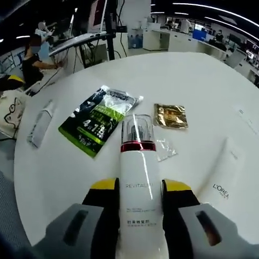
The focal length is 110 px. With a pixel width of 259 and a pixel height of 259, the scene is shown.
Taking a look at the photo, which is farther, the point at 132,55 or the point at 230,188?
the point at 132,55

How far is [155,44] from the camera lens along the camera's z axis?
2750 mm

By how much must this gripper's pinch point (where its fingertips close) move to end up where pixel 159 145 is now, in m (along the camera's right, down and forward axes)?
(0.022, -0.030, 0.047)

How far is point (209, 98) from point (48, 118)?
408 mm

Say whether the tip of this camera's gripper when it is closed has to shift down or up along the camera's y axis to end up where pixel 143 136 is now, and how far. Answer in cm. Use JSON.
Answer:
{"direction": "up", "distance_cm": 4.8}

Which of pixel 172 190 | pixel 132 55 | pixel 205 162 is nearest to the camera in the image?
pixel 172 190

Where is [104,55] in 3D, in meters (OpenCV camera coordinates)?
(-0.474, -1.283, 1.672)

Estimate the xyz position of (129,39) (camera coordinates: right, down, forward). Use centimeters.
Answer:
(-10.2, -293.0, 288.6)

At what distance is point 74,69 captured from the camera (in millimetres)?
1398

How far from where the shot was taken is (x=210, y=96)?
0.809 feet

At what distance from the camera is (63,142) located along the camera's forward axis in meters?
0.190

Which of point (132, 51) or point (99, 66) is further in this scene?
point (132, 51)

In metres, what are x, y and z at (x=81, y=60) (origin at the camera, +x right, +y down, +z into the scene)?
(-0.745, -1.020, 1.381)

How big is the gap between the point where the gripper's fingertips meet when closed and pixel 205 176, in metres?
0.089

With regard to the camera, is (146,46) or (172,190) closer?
(172,190)

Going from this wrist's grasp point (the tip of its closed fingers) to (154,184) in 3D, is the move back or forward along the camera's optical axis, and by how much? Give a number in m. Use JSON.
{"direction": "back", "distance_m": 0.034}

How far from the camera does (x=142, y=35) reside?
2747 mm

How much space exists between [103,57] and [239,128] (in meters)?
2.128

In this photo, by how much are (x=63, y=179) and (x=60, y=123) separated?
0.412 ft

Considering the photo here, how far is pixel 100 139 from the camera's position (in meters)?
0.185

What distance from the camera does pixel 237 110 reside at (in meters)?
0.211

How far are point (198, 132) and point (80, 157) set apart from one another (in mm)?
210

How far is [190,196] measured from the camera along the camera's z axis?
0.067m

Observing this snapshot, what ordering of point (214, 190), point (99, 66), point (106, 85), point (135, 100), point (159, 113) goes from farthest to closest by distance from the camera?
point (99, 66), point (106, 85), point (135, 100), point (159, 113), point (214, 190)

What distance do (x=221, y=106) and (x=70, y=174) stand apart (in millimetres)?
357

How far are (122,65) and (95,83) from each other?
0.475 ft

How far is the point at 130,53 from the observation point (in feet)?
8.913
